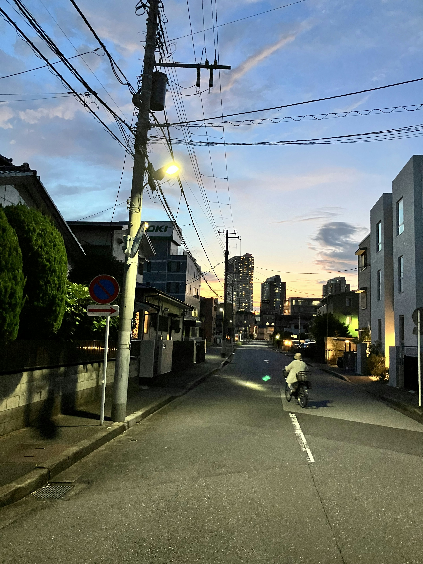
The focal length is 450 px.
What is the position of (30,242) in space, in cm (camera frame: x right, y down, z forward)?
(-343, -75, 862)

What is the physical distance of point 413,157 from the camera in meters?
21.7

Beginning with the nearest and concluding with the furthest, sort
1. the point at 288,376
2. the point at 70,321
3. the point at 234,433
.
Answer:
the point at 234,433
the point at 70,321
the point at 288,376

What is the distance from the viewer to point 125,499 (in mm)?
5180

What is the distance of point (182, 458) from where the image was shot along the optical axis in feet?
23.2

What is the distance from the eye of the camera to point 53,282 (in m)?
8.76

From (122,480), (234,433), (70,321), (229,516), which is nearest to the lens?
(229,516)

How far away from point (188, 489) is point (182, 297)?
2295 inches

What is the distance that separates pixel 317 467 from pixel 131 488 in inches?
109

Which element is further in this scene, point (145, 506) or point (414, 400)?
point (414, 400)

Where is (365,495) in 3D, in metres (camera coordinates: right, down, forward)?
(1.85, 2.56, 5.44)

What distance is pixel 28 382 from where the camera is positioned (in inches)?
331

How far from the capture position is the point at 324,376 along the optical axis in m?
28.0

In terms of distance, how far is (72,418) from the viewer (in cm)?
959

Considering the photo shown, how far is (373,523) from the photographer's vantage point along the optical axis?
4582mm

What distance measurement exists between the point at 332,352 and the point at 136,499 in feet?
125

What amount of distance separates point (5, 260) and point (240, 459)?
468cm

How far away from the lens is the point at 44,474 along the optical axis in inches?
229

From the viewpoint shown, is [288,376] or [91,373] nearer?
[91,373]

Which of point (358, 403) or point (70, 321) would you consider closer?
point (70, 321)

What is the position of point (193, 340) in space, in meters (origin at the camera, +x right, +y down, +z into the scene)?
(-1.46, 4.84, 37.81)

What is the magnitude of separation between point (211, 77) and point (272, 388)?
40.2 ft

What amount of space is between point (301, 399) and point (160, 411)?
4.19 metres
